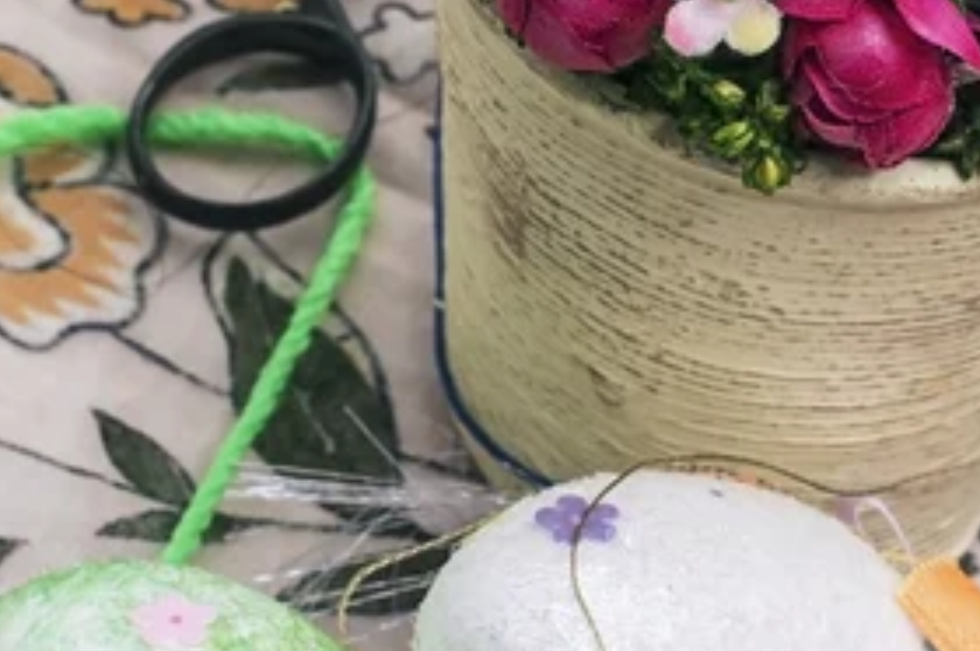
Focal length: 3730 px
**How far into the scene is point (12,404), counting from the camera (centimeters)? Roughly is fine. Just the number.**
43

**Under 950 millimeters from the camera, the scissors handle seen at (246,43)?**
Yep

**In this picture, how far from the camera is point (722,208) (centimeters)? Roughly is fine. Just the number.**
36

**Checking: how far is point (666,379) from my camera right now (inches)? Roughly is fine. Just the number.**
15

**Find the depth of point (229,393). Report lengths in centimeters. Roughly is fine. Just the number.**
43

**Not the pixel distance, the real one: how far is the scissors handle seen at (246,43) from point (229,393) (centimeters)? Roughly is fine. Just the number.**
5

